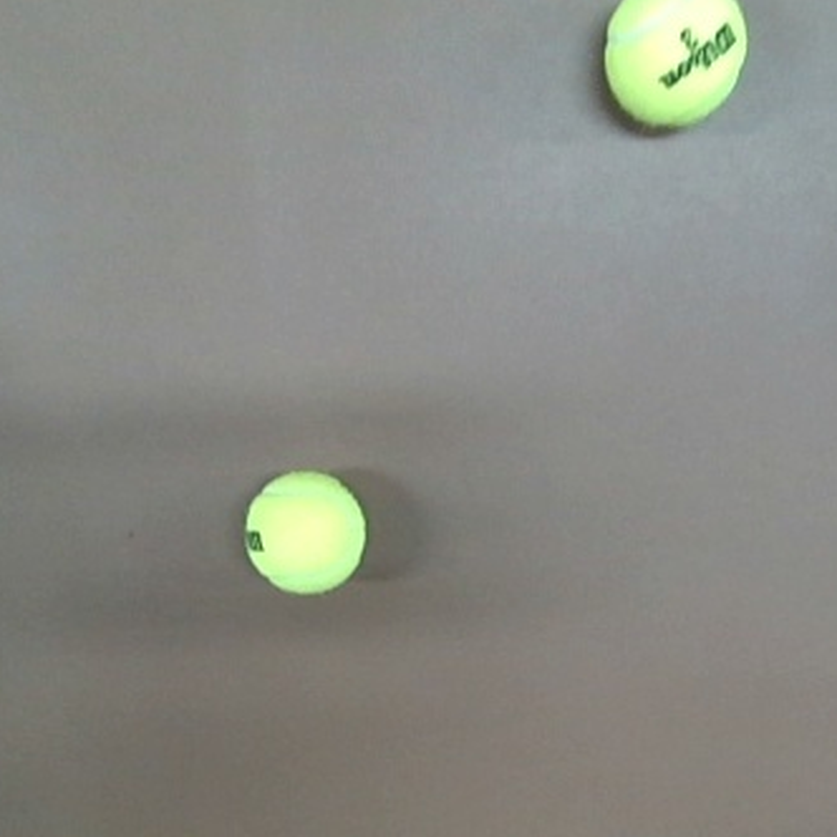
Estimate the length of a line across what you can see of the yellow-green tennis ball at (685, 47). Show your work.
Physical size ≈ 6.6 cm
Edges: (606, 47), (744, 47)
Size in pixels = 744 - 606 = 138 px
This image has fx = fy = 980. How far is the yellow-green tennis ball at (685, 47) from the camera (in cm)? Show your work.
Depth = focal length * physical size / size in pixels = 980 * 6.6 / 138 = 46.9 cm
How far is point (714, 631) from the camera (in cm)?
60.4
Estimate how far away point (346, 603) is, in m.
0.60
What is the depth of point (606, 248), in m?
0.54
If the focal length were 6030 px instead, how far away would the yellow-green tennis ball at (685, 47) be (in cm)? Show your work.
Depth = focal length * physical size / size in pixels = 6030 * 6.6 / 138 = 288.4 cm
